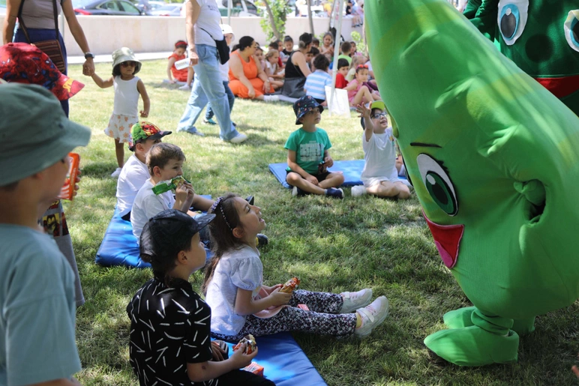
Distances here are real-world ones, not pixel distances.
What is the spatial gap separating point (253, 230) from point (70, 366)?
6.24 ft

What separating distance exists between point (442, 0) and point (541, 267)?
4.18 feet

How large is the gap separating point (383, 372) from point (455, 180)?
120cm

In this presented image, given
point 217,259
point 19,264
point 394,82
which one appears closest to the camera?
point 19,264

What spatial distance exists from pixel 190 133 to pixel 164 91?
177 inches

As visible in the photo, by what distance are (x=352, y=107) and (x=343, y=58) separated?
1.51 metres

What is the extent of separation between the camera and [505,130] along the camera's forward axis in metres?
2.25

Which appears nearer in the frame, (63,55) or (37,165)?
(37,165)

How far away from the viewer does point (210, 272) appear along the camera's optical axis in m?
3.24

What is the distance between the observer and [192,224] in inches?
95.1

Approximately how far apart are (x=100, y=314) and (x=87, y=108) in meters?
7.34

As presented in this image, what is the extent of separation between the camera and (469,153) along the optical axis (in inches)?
94.4

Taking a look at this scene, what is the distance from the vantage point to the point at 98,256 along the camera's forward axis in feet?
13.6

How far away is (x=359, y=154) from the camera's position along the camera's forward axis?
7.66 metres

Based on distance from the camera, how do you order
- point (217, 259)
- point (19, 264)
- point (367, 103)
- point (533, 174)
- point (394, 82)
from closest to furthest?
point (19, 264)
point (533, 174)
point (394, 82)
point (217, 259)
point (367, 103)

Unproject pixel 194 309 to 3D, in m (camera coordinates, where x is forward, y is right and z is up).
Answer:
(2.29, -0.40, -0.49)

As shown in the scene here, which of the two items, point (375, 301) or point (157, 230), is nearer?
point (157, 230)

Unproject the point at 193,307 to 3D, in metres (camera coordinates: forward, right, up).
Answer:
(2.29, -0.40, -0.48)

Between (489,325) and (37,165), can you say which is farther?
(489,325)

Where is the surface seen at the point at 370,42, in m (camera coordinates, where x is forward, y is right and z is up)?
(2.83, 0.42, 0.78)

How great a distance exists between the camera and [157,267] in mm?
2352

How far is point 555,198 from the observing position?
219 centimetres

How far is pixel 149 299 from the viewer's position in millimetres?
2316
